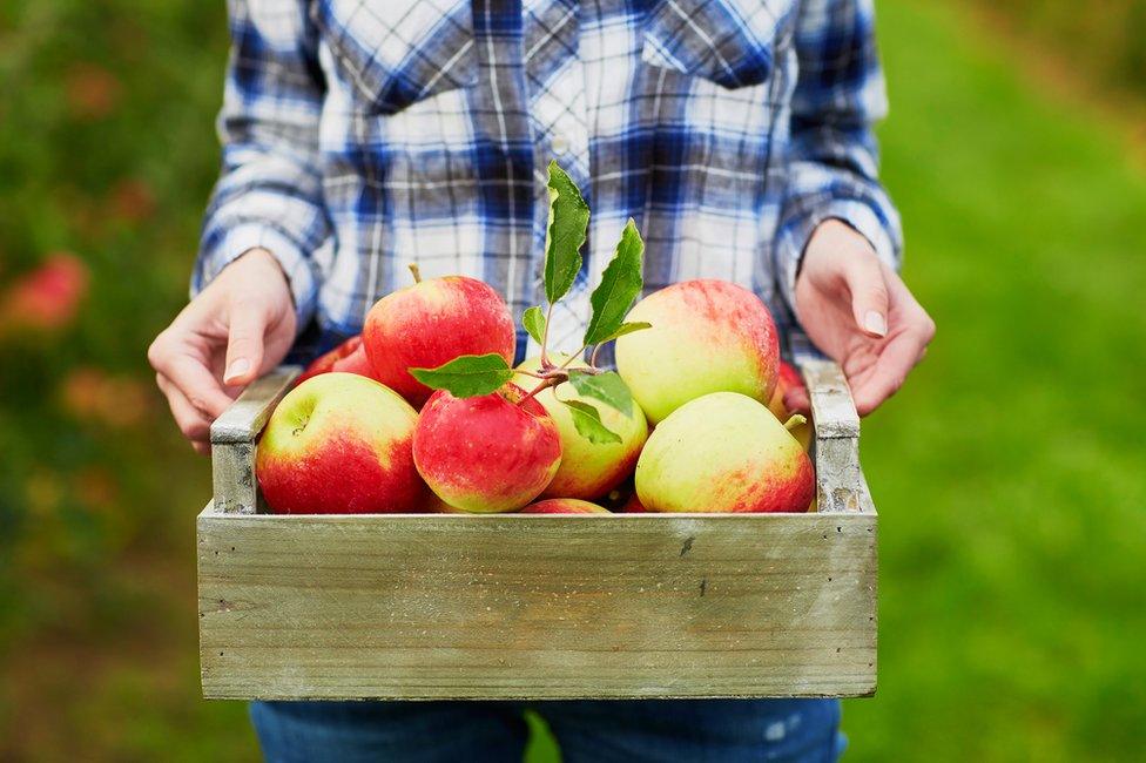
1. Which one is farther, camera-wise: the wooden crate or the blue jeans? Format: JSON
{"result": "blue jeans"}
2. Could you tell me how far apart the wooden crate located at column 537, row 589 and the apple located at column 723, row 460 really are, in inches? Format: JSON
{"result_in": 4.4}
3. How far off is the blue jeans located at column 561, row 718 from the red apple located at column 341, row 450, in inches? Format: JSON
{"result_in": 11.7}
